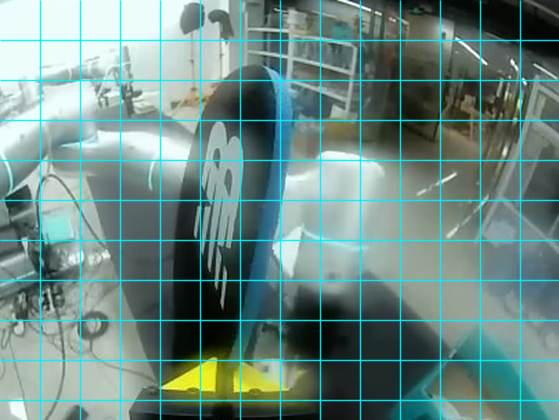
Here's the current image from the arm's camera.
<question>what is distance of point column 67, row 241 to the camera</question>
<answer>Approx. 1.71 meters</answer>
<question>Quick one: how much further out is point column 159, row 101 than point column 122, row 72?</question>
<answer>Approx. 3.01 meters</answer>
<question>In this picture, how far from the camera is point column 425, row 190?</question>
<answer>Approx. 3.22 meters</answer>
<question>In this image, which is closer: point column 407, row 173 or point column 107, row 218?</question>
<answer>Point column 107, row 218</answer>
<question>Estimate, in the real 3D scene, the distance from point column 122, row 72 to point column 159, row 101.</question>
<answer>Approx. 3.37 meters</answer>
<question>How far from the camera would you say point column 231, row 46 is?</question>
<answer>Approx. 4.45 meters</answer>
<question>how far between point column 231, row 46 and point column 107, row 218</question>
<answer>Approx. 4.50 meters</answer>
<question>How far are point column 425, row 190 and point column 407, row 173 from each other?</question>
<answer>Approx. 0.38 meters</answer>
